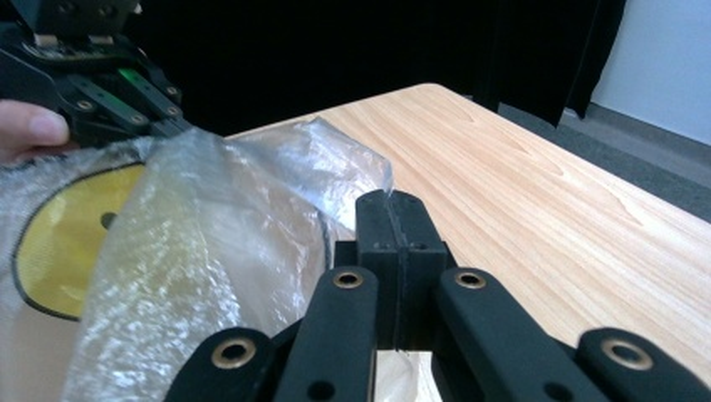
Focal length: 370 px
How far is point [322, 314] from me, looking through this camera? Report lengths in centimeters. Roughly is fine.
Roughly 6 centimeters
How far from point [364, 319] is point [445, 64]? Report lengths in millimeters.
Roughly 1542 millimeters
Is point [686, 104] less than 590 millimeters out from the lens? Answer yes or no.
No
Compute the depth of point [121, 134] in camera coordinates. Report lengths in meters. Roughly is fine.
Roughly 0.18 meters
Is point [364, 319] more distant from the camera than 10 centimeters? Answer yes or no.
No
